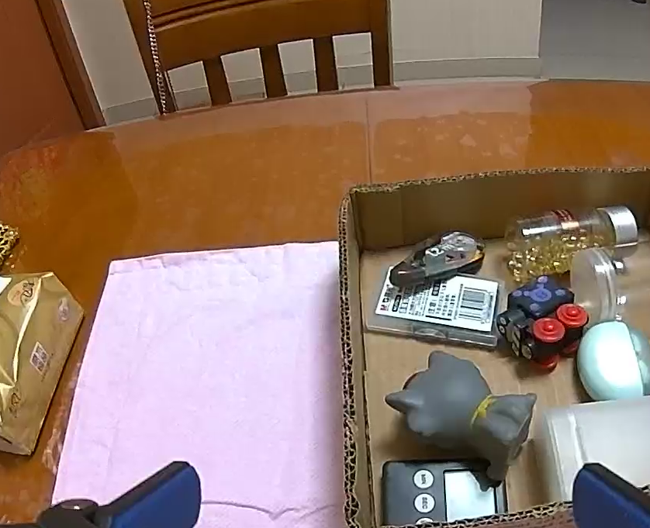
Q1. Please identify which of the black timer at (444, 493) and the pink cloth at (208, 353) is nearest the camera.
A1. The black timer.

Q2. Please identify which of the frosted white container at (619, 443) and the capsule bottle at (572, 233) is nearest the camera.
A2. The frosted white container.

Q3. Please identify which of the cardboard box at (351, 369) and the surface at (616, 154) is nearest the camera.
A3. The cardboard box at (351, 369).

Q4. Please identify which of the surface at (578, 509) and the teal egg-shaped case at (615, 357) is nearest the camera.
A4. The surface at (578, 509).

Q5. Please identify which of the surface at (302, 246) and the dark toy car at (541, 319) is nearest the camera.
A5. The dark toy car at (541, 319).

Q6. Please identify which of the surface at (410, 236) and the surface at (191, 415) is nearest the camera.
A6. The surface at (191, 415).

